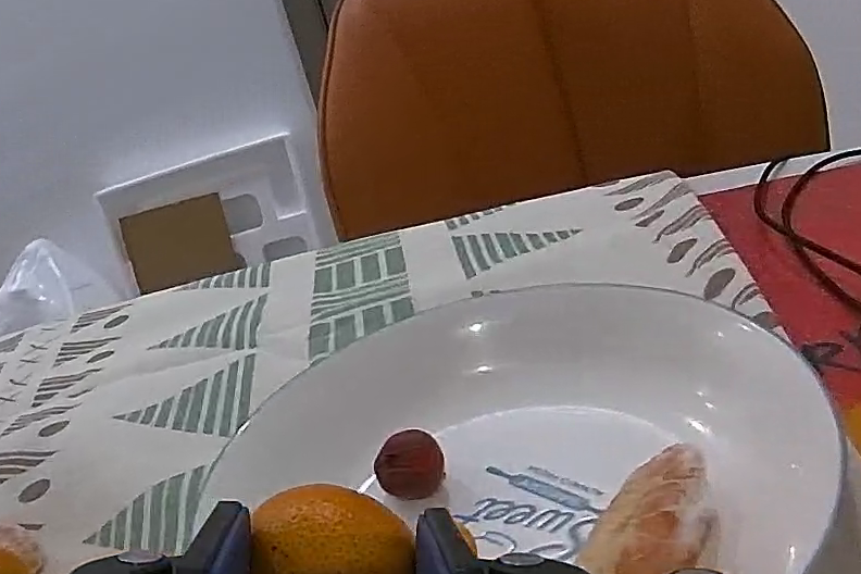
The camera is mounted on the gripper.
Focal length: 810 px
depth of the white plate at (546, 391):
30.7 cm
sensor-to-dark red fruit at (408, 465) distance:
27.8 cm
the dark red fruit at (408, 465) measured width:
2.4 cm
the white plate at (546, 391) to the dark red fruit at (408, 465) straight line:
6.7 cm
